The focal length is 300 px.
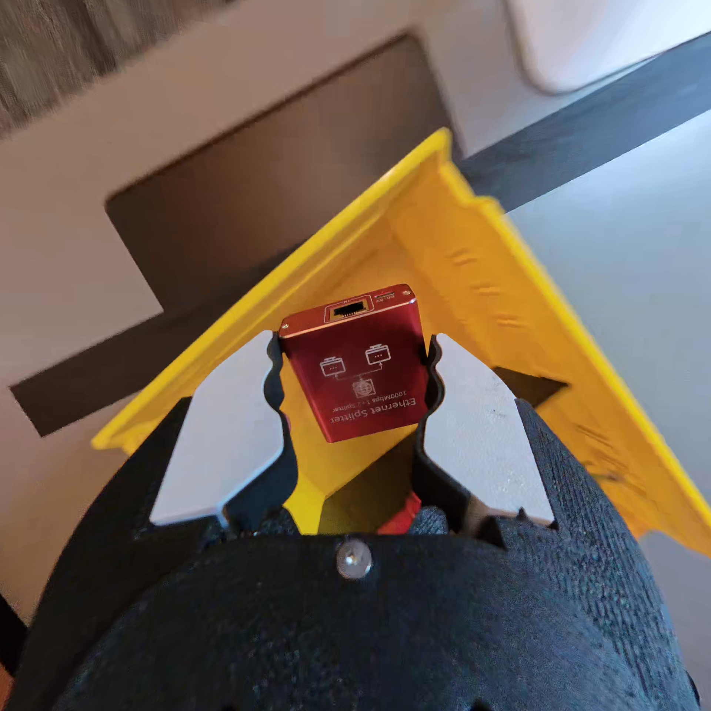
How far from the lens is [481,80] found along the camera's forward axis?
20.7 cm

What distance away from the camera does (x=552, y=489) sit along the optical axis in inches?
2.56

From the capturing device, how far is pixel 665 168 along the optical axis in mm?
218

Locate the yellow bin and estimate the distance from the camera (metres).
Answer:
(481,269), 0.160 metres

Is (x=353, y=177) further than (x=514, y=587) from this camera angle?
Yes

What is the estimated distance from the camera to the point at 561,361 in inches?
6.27

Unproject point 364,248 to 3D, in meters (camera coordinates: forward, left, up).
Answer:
(0.216, -0.007, 0.078)

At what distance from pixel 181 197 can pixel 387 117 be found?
159 millimetres

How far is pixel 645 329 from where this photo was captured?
240 mm

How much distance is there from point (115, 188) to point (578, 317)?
0.36 metres

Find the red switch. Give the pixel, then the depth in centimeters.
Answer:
(357,377), 13.0 centimeters

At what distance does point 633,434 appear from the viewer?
0.504ft

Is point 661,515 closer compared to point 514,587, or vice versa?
point 514,587

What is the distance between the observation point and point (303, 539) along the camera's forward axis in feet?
0.17

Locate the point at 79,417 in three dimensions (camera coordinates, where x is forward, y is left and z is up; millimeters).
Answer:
(247, 228, -51)

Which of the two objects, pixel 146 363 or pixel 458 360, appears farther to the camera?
pixel 146 363

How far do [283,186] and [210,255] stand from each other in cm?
7.5

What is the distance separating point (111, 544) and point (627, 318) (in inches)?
12.83

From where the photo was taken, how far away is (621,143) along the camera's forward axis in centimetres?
21.5
